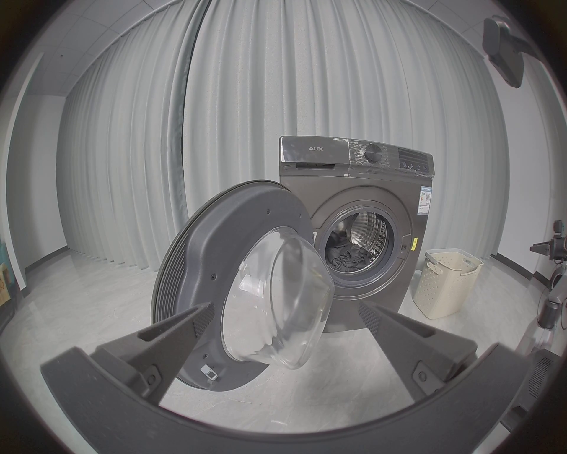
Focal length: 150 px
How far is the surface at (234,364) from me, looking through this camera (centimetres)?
The surface at (234,364) appears at a camera distance of 20.1 cm.
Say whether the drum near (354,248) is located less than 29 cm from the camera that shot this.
Nope.
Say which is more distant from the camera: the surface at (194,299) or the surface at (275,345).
Seen from the camera, of the surface at (194,299) and the surface at (275,345) the further one is the surface at (275,345).
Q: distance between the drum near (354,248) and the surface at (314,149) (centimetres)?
The actual distance between the drum near (354,248) and the surface at (314,149) is close to 48.2 cm.
